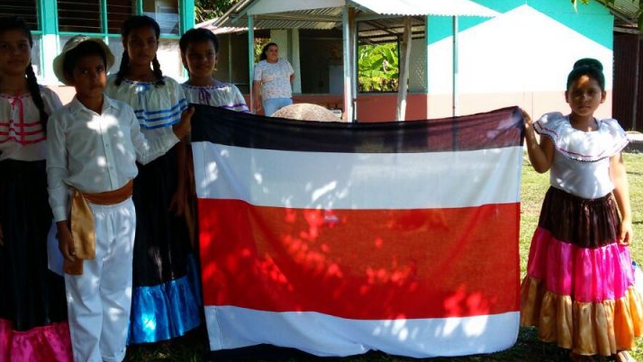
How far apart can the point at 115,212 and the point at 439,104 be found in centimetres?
1311

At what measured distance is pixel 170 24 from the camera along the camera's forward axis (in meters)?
12.1

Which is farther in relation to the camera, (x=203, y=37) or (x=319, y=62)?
(x=319, y=62)

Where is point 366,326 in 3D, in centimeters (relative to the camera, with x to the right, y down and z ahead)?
(23, 75, 369)

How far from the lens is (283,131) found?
367 centimetres

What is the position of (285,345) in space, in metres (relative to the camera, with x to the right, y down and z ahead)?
(-0.19, 0.85, 3.69)

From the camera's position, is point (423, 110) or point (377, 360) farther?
point (423, 110)

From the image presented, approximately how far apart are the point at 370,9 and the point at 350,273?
355 inches

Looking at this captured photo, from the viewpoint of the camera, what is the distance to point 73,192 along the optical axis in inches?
122

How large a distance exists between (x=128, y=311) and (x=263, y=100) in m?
8.50

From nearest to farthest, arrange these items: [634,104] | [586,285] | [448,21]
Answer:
[586,285], [448,21], [634,104]

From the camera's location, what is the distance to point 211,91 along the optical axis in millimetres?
3859

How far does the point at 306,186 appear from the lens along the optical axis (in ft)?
12.1

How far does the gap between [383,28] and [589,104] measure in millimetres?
13138

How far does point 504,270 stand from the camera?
3.74m

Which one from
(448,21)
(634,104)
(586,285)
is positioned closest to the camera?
(586,285)

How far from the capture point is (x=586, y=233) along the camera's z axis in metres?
3.63

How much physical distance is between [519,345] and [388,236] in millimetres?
1011

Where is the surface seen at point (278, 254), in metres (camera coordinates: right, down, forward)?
(-0.22, 0.38, 3.66)

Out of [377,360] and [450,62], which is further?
[450,62]

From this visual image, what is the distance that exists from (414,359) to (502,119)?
131 centimetres

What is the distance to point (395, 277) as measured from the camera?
12.1ft

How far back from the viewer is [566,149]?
3.60m
